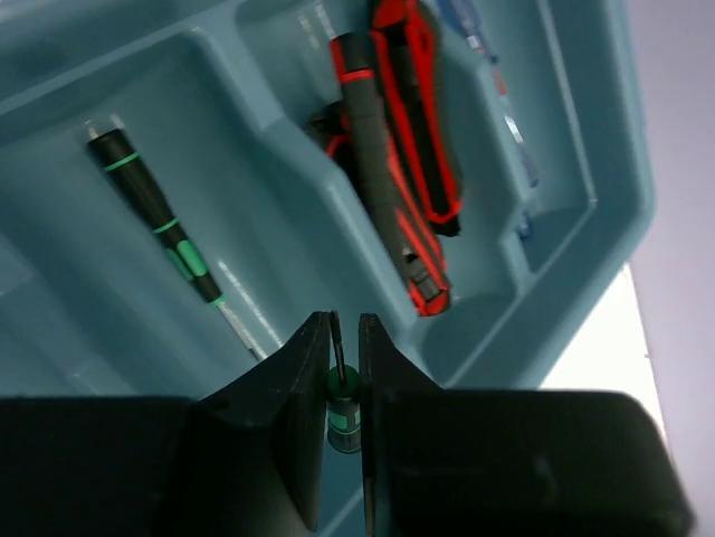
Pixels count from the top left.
How much distance separates the camera from the tray seen at x=603, y=201? Answer in a sentence.

I'd estimate 36.7 centimeters.

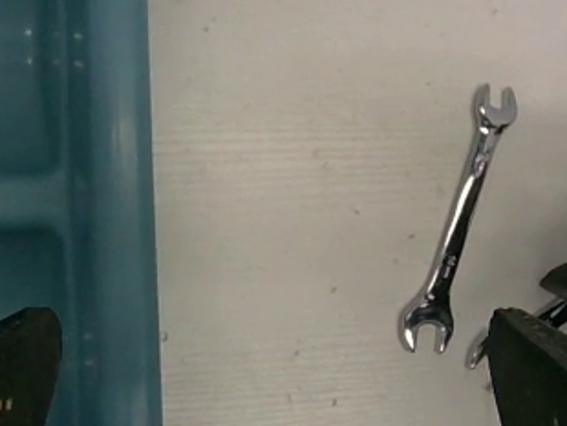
How much distance separates the camera from the teal tray seen at x=103, y=161? Answer in a sentence.

I'd estimate 23.2 centimeters.

